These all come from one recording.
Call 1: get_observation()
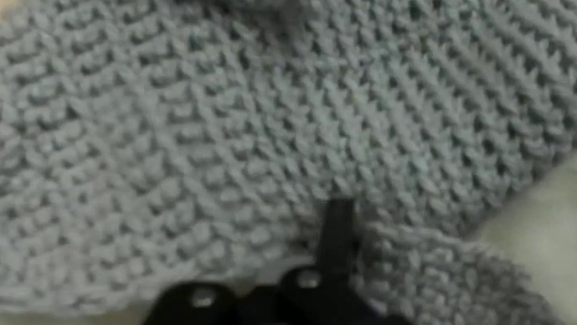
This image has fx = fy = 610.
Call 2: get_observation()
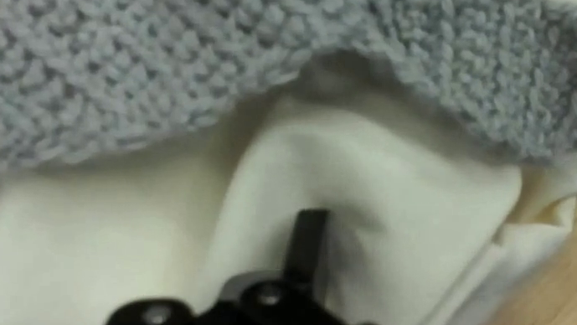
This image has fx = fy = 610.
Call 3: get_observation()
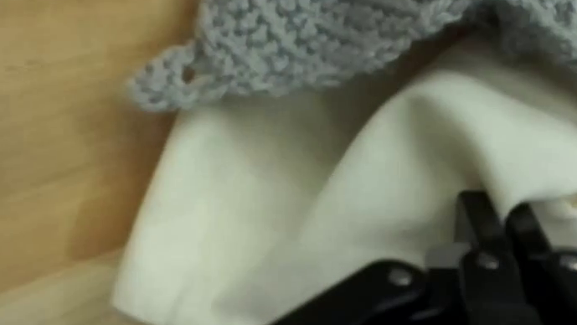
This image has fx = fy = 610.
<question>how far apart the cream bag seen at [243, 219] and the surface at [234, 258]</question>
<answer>0.012 meters</answer>
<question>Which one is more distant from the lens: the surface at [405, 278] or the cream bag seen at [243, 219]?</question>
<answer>the cream bag seen at [243, 219]</answer>
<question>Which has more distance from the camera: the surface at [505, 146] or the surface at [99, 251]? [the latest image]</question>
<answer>The surface at [99, 251] is further.</answer>
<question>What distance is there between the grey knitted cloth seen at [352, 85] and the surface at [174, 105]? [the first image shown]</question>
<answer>That's roughly 0.048 meters.</answer>
